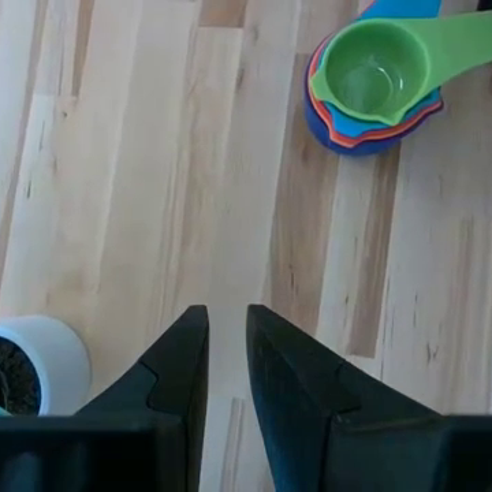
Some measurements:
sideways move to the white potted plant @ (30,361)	Left: 0.120 m
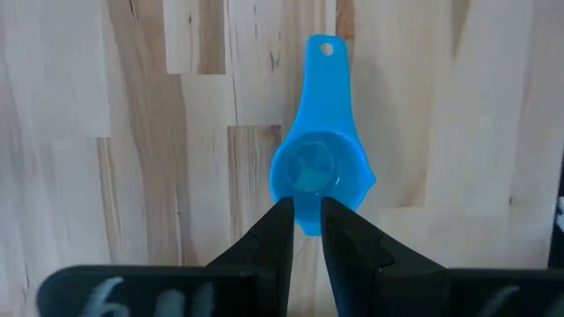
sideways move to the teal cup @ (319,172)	Right: 0.019 m
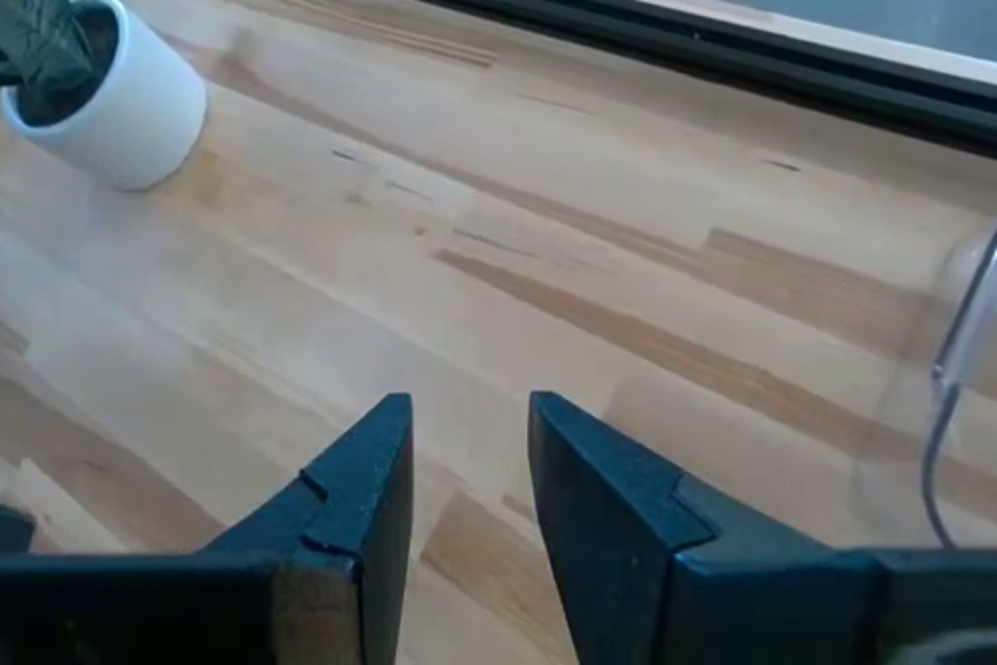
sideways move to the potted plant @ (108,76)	Left: 0.185 m
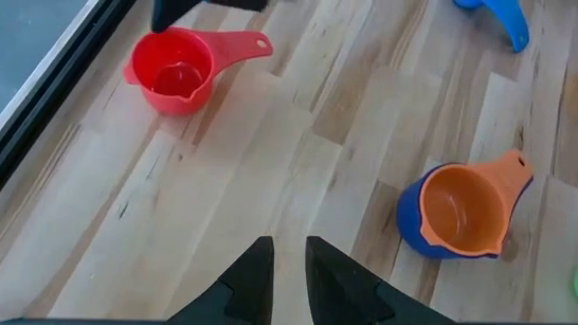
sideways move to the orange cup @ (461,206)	Right: 0.189 m
